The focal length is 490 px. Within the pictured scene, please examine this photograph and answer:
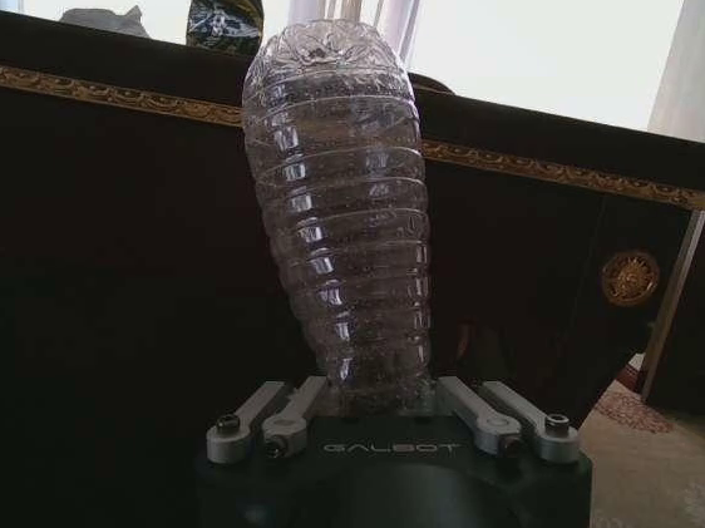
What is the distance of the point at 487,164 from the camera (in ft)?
1.14

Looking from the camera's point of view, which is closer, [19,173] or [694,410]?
[19,173]

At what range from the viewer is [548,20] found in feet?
6.16

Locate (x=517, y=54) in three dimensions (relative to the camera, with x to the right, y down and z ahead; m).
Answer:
(0.644, -0.820, 1.899)

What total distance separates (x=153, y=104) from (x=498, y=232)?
0.25m

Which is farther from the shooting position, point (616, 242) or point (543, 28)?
point (543, 28)

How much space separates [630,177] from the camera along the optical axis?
35.6 centimetres

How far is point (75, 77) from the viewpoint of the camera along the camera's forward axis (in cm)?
32.2

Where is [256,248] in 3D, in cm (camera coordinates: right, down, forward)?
(-6.7, -1.1, 34.1)

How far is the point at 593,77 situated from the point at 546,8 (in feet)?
1.11

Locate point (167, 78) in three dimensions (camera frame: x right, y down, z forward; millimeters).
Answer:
(-123, -124, 323)

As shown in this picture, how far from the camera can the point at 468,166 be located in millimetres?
346

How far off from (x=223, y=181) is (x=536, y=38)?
75.32 inches

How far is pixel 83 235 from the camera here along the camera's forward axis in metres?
0.36

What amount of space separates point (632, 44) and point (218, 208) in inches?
86.10

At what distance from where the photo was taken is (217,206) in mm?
346

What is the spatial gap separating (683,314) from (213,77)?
186.1 cm

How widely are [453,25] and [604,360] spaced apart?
1.77 meters

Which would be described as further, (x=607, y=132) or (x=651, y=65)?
(x=651, y=65)

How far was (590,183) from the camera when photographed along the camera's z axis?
0.36 meters

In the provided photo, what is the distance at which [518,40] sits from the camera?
6.162 ft
